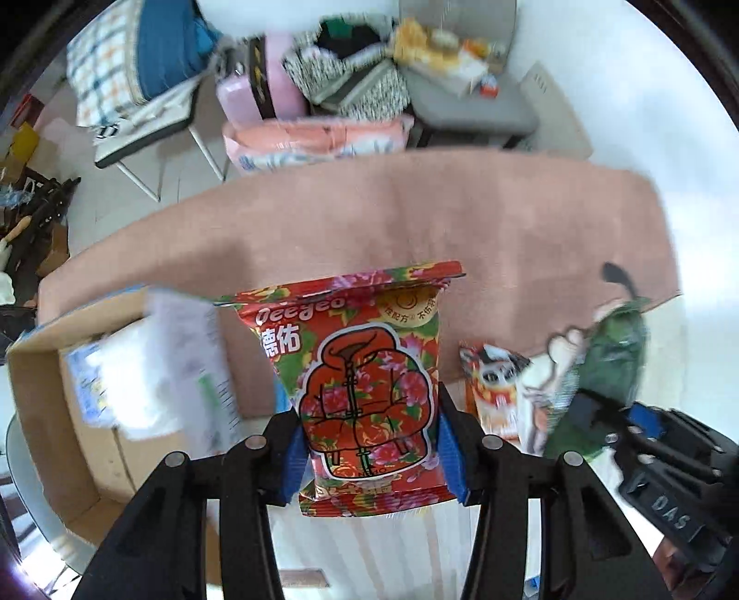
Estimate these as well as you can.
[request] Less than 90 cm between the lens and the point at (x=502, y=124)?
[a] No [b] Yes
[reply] [b]
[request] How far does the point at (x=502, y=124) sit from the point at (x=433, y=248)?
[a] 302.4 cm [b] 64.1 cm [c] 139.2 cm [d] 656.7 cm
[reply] [b]
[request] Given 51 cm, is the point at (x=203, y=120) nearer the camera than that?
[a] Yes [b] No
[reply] [b]
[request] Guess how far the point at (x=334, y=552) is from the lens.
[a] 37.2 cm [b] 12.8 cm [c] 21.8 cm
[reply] [c]
